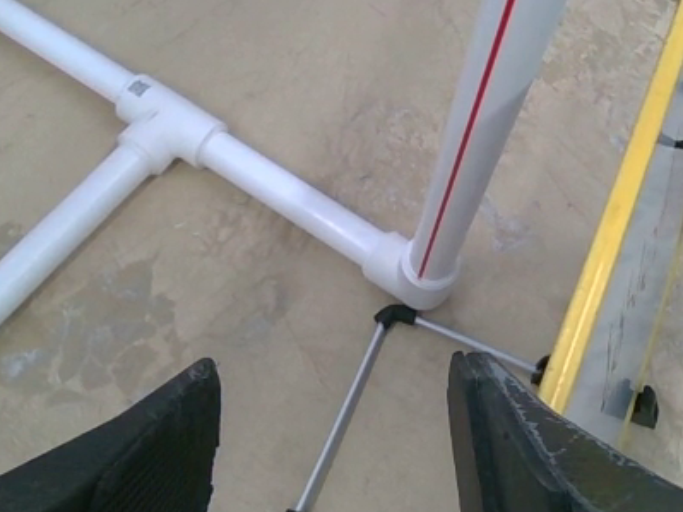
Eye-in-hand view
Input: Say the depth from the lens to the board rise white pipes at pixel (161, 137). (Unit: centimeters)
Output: Roughly 45.5 cm from the viewpoint.
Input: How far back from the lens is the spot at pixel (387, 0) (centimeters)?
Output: That's 54.9 cm.
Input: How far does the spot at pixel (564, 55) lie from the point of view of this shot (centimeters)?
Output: Looks like 53.6 cm.
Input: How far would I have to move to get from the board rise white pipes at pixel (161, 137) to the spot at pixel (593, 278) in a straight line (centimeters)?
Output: About 35.0 cm, straight-line.
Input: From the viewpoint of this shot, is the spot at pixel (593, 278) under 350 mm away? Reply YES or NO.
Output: YES
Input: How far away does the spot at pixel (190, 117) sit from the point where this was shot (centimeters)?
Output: About 45.7 cm.
